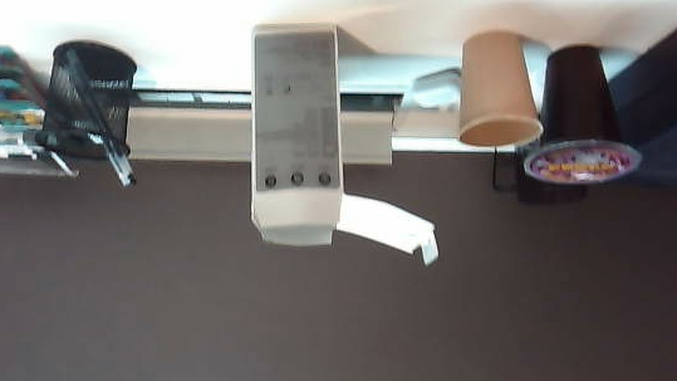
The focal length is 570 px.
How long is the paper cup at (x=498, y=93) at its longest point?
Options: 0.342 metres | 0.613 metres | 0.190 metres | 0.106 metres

0.106 metres

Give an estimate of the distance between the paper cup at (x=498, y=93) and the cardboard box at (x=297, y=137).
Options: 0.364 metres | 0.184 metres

0.184 metres

